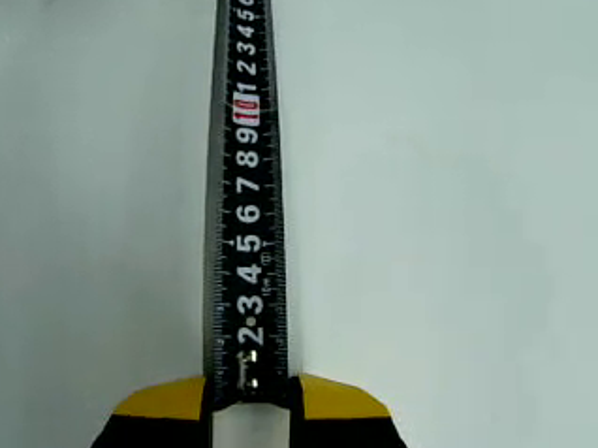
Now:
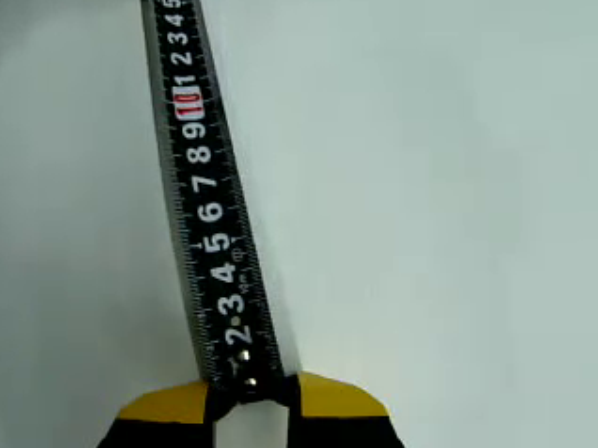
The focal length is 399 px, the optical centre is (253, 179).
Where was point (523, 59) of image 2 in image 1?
[545, 66]
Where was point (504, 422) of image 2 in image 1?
[498, 398]
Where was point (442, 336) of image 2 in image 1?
[447, 283]
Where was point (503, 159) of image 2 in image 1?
[517, 140]
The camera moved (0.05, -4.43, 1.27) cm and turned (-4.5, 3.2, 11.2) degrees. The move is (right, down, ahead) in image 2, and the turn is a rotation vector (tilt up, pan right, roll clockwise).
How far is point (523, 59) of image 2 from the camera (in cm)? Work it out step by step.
In image 1: (545, 66)
Lens distortion: too large to triangulate
Depth by eye ≈ 15.7 cm
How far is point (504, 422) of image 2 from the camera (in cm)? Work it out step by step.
In image 1: (498, 398)
Lens distortion: too large to triangulate
Depth by eye ≈ 12.1 cm
